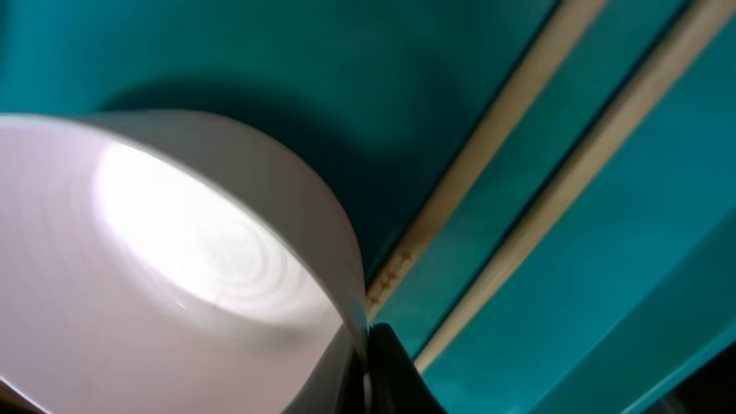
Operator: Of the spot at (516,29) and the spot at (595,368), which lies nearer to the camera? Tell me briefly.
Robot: That's the spot at (516,29).
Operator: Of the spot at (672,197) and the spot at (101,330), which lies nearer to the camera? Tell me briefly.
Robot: That's the spot at (672,197).
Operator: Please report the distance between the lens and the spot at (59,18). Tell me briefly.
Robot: That's 10.7 centimeters.
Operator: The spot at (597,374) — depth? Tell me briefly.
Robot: The depth is 12.4 centimeters.
